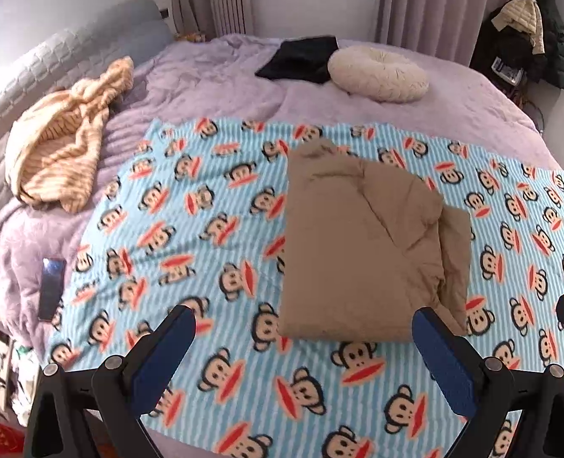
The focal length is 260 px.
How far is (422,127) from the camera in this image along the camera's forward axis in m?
0.654

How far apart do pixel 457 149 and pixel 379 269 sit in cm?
53.9

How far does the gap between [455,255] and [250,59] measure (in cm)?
119.7

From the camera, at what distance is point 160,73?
92.3 centimetres

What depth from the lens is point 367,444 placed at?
0.246 metres

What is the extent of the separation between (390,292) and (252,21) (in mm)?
2025

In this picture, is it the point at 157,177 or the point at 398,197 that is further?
the point at 157,177

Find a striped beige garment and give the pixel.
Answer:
[60, 155]

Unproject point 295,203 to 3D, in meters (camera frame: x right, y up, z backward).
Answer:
(0.022, 0.043, -0.429)

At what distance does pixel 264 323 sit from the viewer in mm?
395

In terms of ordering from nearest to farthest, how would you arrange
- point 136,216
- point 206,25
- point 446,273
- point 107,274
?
1. point 446,273
2. point 107,274
3. point 136,216
4. point 206,25

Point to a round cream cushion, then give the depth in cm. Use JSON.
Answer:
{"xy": [377, 70], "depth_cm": 68.5}

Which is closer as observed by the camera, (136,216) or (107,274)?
(107,274)

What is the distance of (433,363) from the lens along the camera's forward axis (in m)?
0.078

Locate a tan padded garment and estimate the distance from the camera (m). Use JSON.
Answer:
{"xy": [363, 248], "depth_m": 0.338}

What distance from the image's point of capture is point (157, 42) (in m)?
1.090

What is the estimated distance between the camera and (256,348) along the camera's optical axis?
369 millimetres

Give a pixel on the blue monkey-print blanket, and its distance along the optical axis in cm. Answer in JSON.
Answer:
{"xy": [173, 219], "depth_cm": 53.0}

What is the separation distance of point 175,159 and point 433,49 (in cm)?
188.2

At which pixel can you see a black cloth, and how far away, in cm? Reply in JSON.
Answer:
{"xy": [299, 57], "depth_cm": 86.0}

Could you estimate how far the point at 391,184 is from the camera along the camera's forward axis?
37.3 centimetres

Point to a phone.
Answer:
[51,288]

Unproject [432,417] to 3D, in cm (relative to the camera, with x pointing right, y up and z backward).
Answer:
(21.6, -28.1, -25.8)
